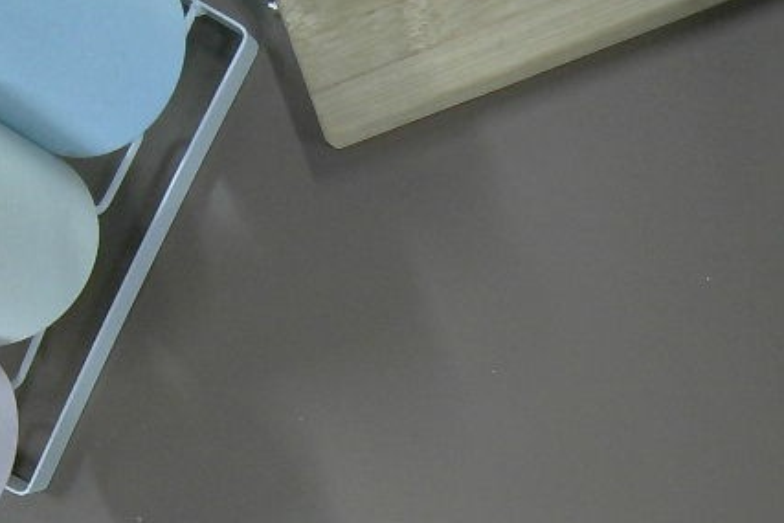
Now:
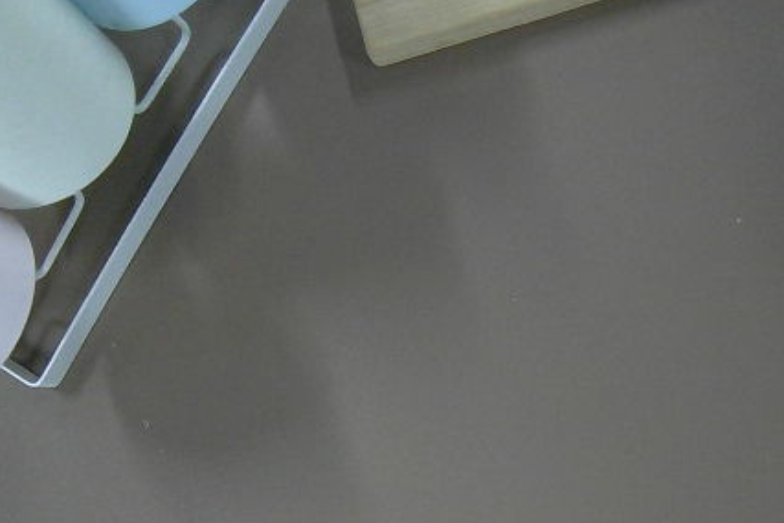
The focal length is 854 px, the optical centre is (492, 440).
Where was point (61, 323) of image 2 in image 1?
[43, 427]
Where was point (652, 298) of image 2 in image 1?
[628, 360]
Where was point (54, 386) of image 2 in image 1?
[42, 489]
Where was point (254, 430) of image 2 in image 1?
[246, 517]
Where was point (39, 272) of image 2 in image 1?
[16, 384]
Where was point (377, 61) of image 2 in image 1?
[335, 144]
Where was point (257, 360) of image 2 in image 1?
[243, 449]
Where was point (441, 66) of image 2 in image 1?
[400, 144]
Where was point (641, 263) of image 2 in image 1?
[614, 327]
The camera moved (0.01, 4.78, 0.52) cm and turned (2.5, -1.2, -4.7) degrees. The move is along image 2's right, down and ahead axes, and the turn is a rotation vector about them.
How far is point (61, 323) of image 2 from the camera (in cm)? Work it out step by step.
Same point in image 1: (43, 427)
Lens distortion: small
Corrected for the turn = (43, 427) rotated by (-2.5, 1.2, 4.7) degrees = (67, 429)
Disparity in y = 429 − 323 = 106 px
Pixels from centre = 429 − 440 = -11 px
Depth = (focal length × move down − pixels from centre × move ahead) ÷ disparity = (854 × 4.78 − (-11) × 0.52) ÷ 106 = (4082.12 − (-5.72)) ÷ 106 = 4087.84 ÷ 106 = 38.6 cm
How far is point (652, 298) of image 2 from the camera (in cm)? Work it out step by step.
Same point in image 1: (628, 360)
Lens distortion: small
Corrected for the turn = (628, 360) rotated by (-2.5, 1.2, 4.7) degrees = (651, 409)
Disparity in y = 409 − 298 = 111 px
Pixels from centre = 409 − 440 = -31 px
Depth = (focal length × move down − pixels from centre × move ahead) ÷ disparity = (854 × 4.78 − (-31) × 0.52) ÷ 111 = (4082.12 − (-16.12)) ÷ 111 = 4098.24 ÷ 111 = 36.9 cm
